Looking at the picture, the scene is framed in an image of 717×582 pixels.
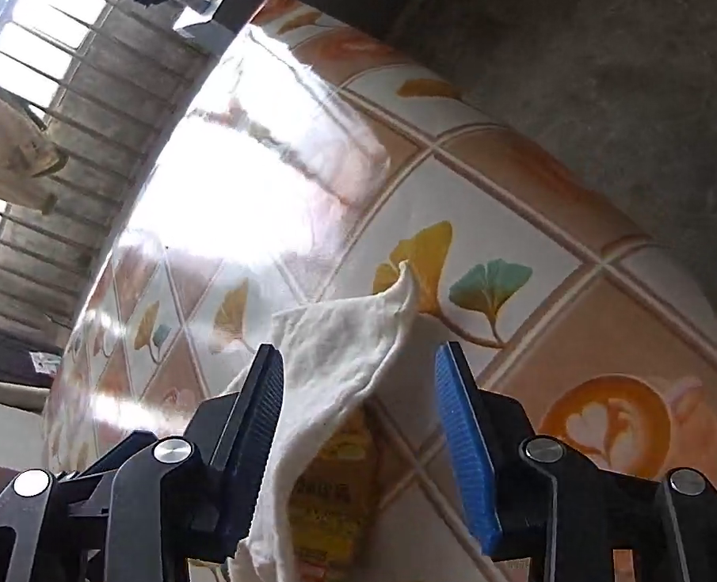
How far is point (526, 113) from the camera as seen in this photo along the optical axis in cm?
74.7

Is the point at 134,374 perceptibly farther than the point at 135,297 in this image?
No

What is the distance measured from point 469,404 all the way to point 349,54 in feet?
0.927

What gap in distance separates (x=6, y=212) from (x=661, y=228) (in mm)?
2677

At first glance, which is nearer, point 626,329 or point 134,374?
point 626,329

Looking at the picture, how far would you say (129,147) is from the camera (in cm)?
220.1

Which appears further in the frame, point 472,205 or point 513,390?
point 472,205

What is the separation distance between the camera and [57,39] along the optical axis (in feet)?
5.657

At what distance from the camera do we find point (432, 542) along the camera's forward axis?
153 millimetres

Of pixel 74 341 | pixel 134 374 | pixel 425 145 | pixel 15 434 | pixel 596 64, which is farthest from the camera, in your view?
pixel 15 434

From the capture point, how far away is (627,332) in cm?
13.4

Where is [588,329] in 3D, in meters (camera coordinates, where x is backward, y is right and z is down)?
(-0.141, 0.072, 0.013)

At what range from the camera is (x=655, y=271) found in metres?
0.144

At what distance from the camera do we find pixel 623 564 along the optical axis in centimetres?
10.7

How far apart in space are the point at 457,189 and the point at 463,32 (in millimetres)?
883

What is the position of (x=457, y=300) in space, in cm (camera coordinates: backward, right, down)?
(-17.7, 3.6, 0.4)

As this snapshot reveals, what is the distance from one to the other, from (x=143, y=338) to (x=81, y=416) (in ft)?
0.595

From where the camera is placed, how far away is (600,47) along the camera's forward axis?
665 mm

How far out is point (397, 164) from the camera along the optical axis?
0.222m

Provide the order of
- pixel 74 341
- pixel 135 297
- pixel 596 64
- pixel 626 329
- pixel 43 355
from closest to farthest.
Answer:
1. pixel 626 329
2. pixel 135 297
3. pixel 74 341
4. pixel 596 64
5. pixel 43 355

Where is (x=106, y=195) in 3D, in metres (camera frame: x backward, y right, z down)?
(-2.265, -1.316, -0.468)

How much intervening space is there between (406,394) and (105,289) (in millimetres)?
451

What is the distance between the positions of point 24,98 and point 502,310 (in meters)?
2.476
